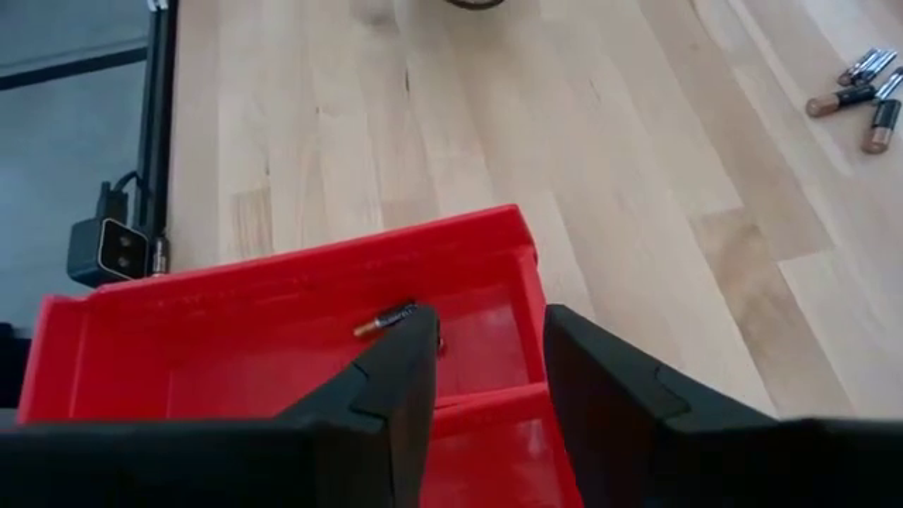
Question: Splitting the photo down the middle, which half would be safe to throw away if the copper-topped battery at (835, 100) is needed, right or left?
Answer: left

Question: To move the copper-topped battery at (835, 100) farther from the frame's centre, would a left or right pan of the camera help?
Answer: left

